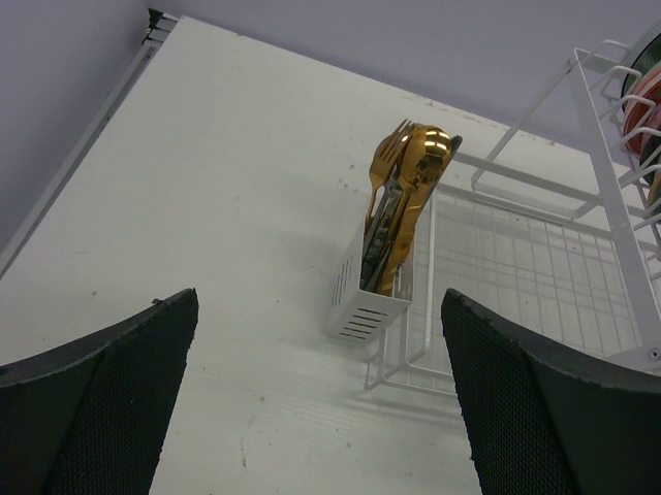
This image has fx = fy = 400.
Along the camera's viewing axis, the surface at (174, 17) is 0.63 m out.
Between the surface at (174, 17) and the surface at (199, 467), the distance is 0.65 m.
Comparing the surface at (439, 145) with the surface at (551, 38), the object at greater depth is the surface at (551, 38).
